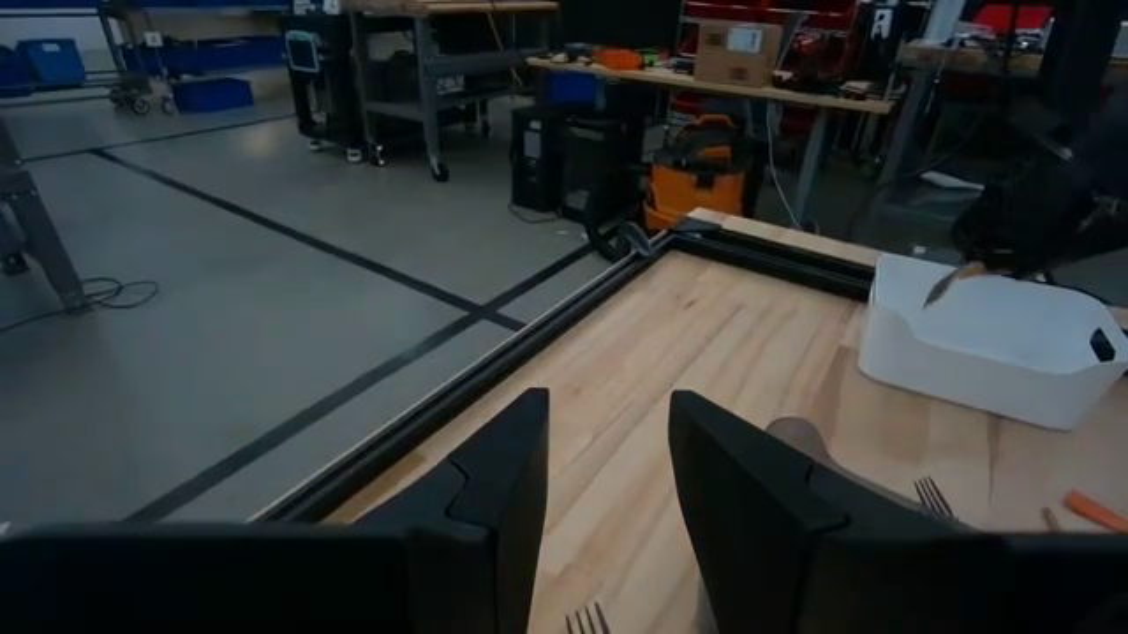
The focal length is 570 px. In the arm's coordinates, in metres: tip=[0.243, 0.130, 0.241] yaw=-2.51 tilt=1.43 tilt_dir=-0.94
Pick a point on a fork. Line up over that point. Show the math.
Fork: pixel (926, 492)
Where the gripper would land: below the picture
Offset right in the picture ≈ 0.273 m
Offset up in the picture ≈ 0.235 m
Picture right, in the arm's axes = (cos(yaw), sin(yaw)) = (cos(-2.51), sin(-2.51)) = (-0.807, -0.590)
Picture up, in the arm's axes = (-sin(yaw), cos(yaw)) = (0.590, -0.807)
Move = offset right · picture right + offset up · picture up = 0.273 · (-0.807, -0.590) + 0.235 · (0.590, -0.807) = (-0.082, -0.351) m
New position = tip + move = (0.243, 0.130) + (-0.082, -0.351) = (0.161, -0.221) m
Distance to move = √((-0.082)² + (-0.351)²) = 0.360 m
Lined up before moving (within 0.02 m)? 0.360 ≥ 0.02, so no
